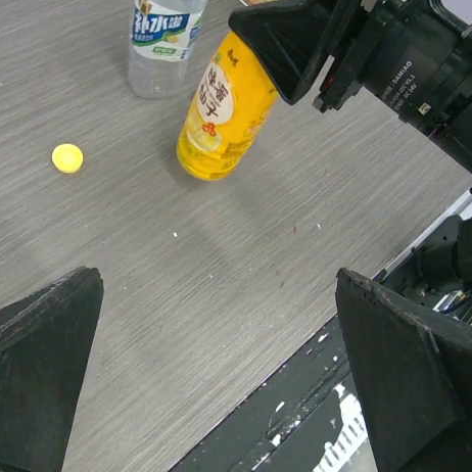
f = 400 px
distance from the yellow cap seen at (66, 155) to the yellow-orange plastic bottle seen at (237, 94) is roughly 21.4 cm
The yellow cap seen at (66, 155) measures 3.1 cm across.
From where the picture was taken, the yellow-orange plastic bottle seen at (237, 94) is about 32.0 cm away.
